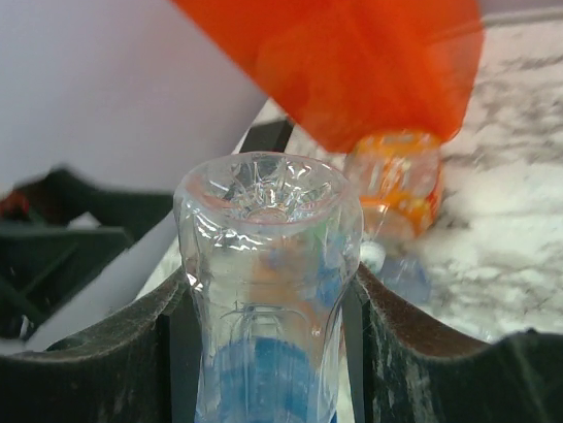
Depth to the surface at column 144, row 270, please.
roughly 0.861 m

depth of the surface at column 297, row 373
roughly 0.134 m

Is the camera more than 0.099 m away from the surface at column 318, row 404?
yes

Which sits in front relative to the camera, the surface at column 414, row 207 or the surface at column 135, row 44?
the surface at column 414, row 207

